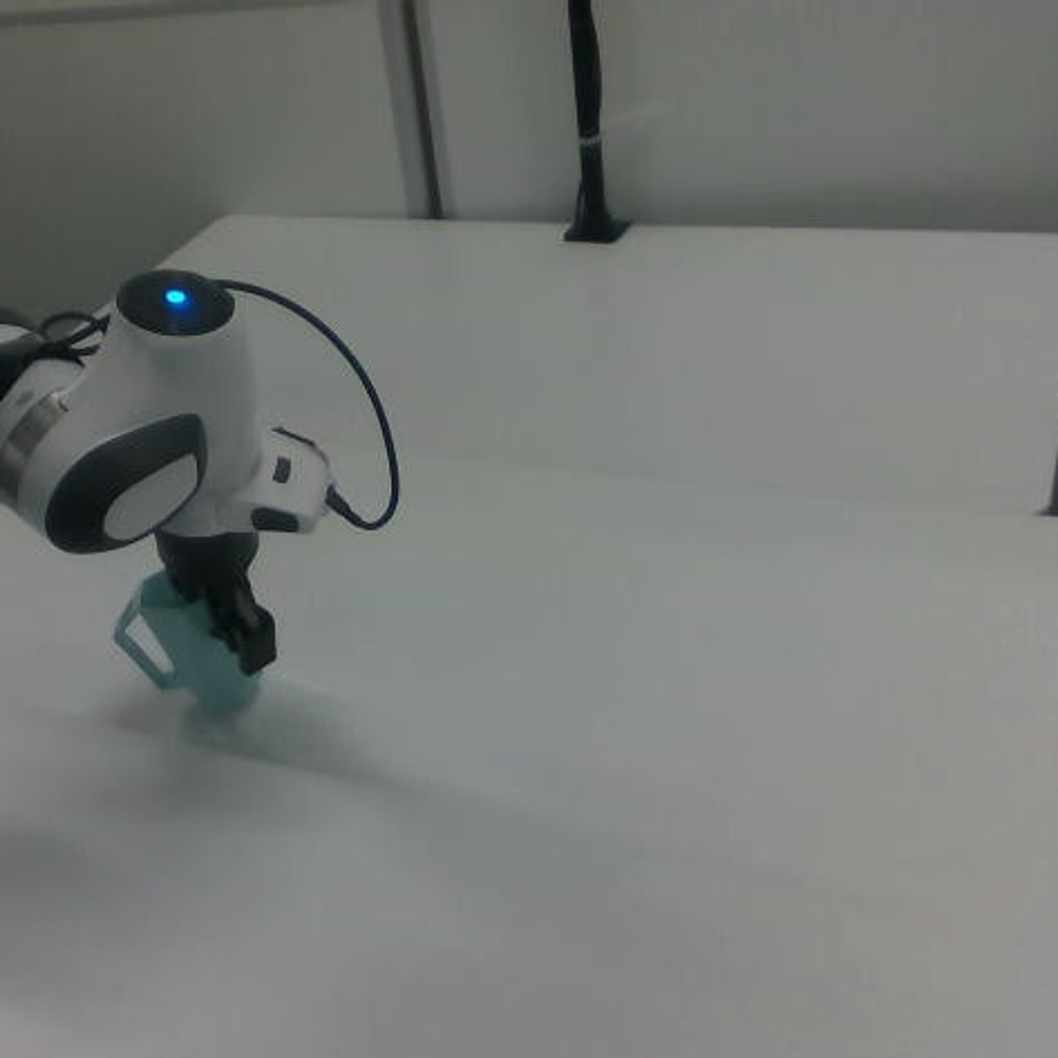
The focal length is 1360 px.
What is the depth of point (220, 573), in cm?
95.3
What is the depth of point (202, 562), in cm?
94.0
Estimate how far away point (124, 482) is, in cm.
77.7
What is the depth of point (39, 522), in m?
0.783
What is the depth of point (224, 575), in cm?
95.6
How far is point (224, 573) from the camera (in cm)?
95.4
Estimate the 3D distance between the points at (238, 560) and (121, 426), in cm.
19.6
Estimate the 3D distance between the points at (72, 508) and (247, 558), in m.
0.205
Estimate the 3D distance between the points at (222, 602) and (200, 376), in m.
0.239
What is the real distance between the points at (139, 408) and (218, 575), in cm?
20.0
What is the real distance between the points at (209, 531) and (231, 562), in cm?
5.1
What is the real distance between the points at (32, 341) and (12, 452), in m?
0.087
